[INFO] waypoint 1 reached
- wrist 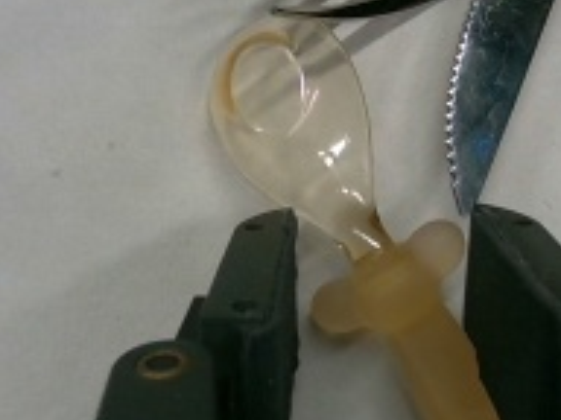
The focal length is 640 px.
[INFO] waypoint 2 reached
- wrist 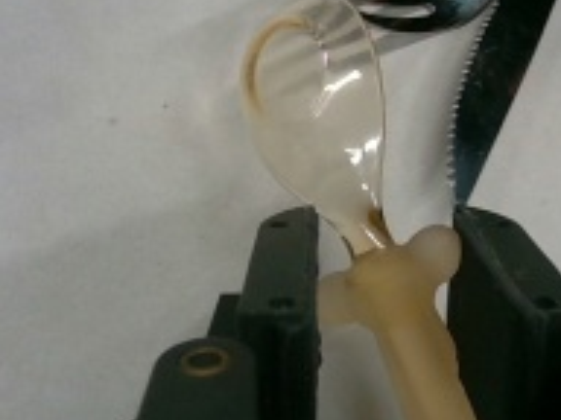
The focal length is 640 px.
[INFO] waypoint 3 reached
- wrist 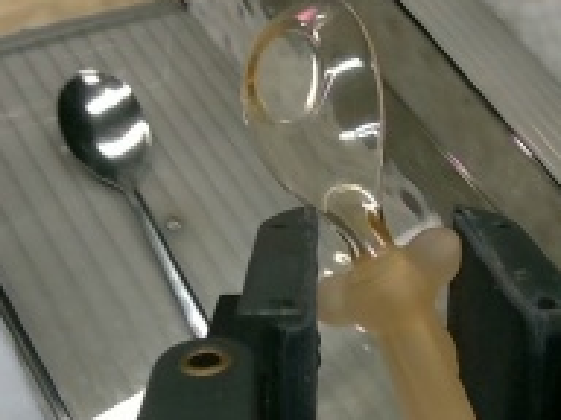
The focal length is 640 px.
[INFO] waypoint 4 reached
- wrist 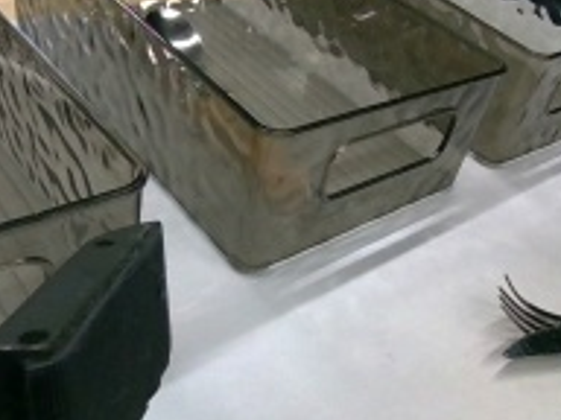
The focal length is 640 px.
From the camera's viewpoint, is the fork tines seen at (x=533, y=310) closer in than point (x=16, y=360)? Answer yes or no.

No

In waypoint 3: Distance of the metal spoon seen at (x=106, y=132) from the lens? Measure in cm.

26.6 cm.

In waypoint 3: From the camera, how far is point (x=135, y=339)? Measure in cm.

Close to 24.2 cm.

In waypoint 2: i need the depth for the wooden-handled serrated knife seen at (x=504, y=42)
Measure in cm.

Approximately 14.6 cm.

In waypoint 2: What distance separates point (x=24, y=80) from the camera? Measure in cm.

About 11.7 cm from the camera.

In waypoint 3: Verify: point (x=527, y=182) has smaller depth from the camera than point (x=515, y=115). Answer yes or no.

Yes

